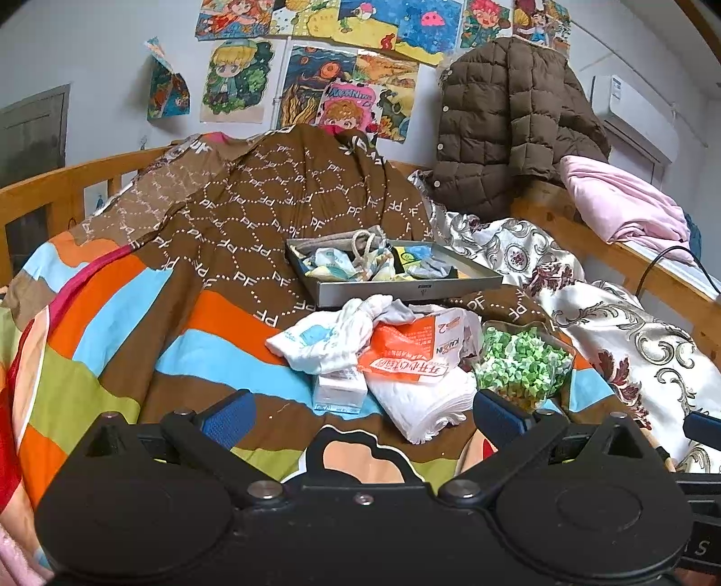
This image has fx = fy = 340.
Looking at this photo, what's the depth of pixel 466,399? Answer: 32.4 cm.
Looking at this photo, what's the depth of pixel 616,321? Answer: 44.4 cm.
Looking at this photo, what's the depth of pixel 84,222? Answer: 41.6 cm.
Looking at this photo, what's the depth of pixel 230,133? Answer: 115.3 cm.
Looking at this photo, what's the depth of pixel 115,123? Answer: 99.9 cm.
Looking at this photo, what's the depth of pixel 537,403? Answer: 36.5 cm.
